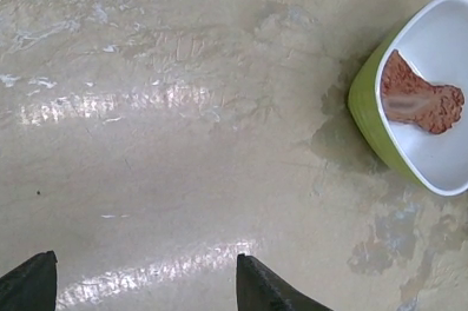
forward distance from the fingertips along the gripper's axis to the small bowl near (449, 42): 6.9 in
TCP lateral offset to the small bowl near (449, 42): 7.3 in to the right
